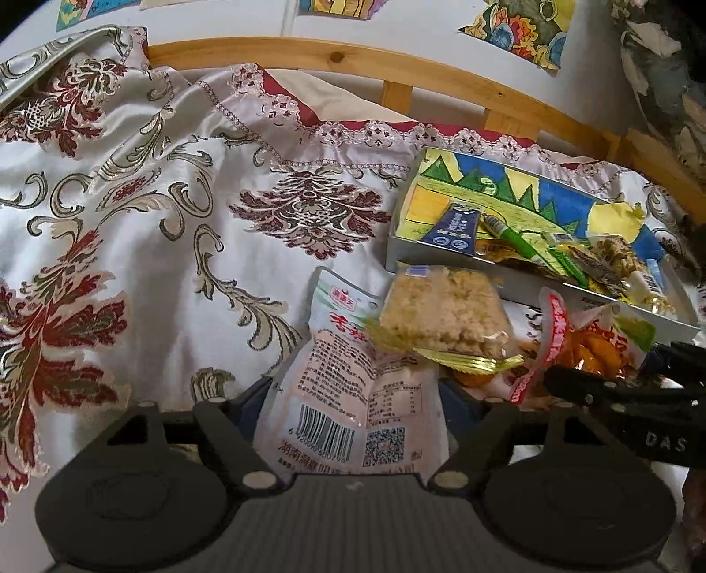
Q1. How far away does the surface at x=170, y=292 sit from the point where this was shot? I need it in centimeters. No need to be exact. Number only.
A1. 17

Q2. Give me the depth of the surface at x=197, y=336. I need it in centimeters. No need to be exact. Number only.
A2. 17

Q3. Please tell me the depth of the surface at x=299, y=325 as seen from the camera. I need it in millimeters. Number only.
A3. 197

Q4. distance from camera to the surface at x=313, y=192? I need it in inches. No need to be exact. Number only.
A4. 13

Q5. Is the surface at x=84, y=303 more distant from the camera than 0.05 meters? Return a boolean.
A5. True

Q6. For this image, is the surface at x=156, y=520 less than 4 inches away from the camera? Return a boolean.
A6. True

